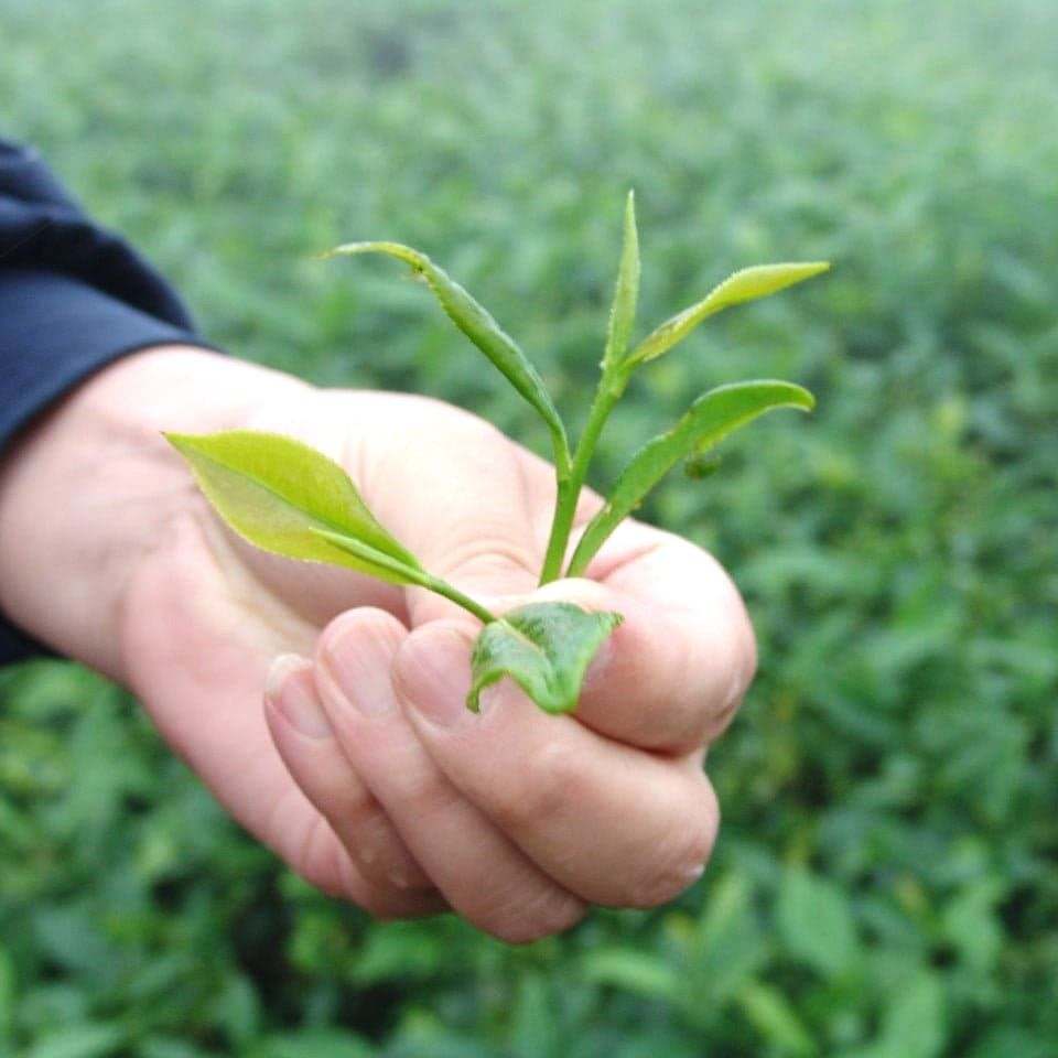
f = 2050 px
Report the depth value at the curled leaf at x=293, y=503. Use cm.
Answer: 27.1
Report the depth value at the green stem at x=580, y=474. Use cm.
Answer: 28.4
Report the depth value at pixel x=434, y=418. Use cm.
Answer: 36.9
